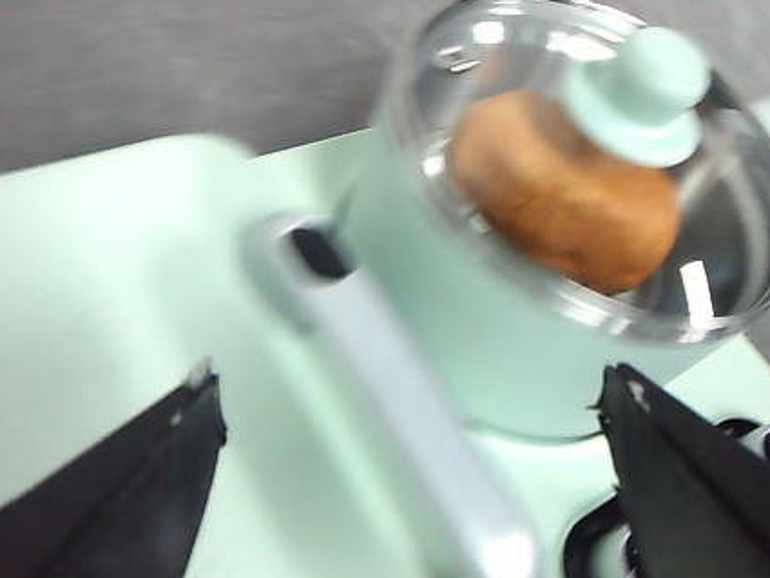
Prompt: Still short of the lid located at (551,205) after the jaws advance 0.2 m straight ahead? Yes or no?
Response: no

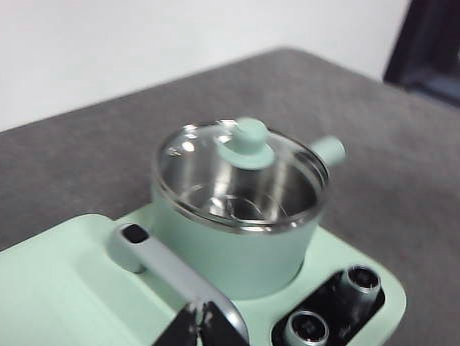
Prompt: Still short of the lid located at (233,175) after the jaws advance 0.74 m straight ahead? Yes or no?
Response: no

